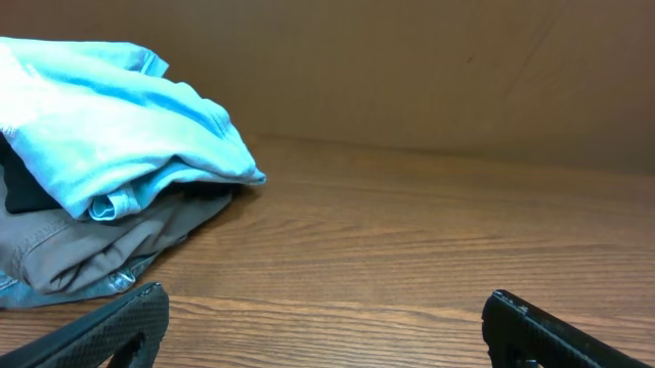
Question: The grey garment at (x=62, y=251) sideways from the fingers: how far? I need it in centimeters. Tell me briefly.
Answer: From here, 18.5 cm to the left.

Question: Estimate how much forward motion is left before the fingertips come level with the grey garment at (x=62, y=251). I need it in centimeters. Tell me briefly.
Answer: 11.4 cm ahead.

